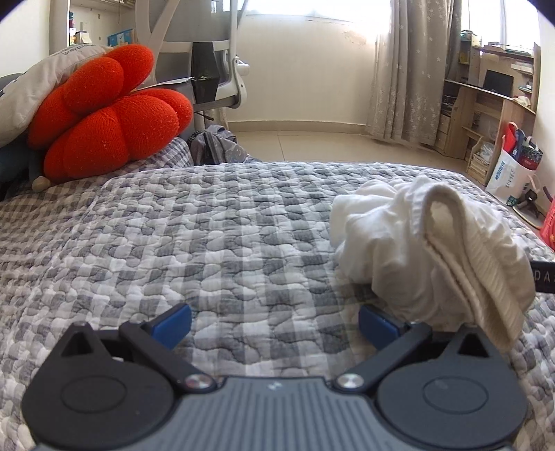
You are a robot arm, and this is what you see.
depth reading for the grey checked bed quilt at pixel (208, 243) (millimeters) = 210
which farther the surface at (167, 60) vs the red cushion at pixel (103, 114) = surface at (167, 60)
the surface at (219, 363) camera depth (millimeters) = 128
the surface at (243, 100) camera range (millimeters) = 932
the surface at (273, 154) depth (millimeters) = 1456
